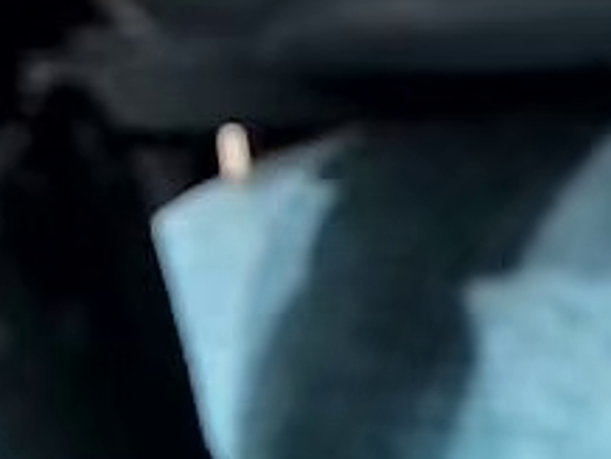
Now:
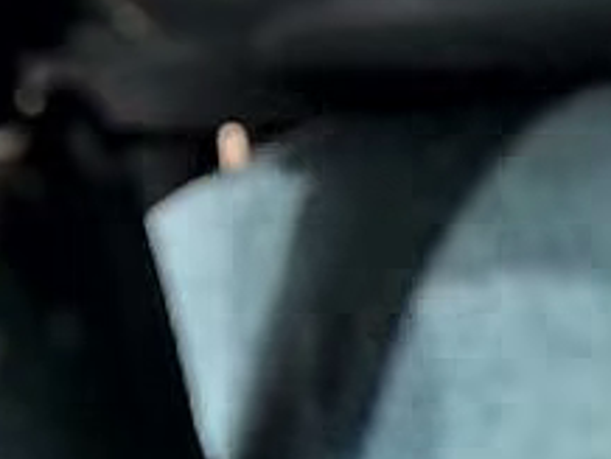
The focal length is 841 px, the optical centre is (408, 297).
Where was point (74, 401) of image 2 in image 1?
on the gripper
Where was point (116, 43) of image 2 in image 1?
on the gripper
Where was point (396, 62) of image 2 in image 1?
on the gripper
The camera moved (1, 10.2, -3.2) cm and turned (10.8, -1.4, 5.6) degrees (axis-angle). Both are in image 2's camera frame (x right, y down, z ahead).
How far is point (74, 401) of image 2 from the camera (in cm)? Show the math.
In image 1: it moves with the camera, so can't triangulate
Estimated depth ≈ 6.4 cm
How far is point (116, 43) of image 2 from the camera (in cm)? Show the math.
In image 1: it moves with the camera, so can't triangulate
Estimated depth ≈ 6.1 cm
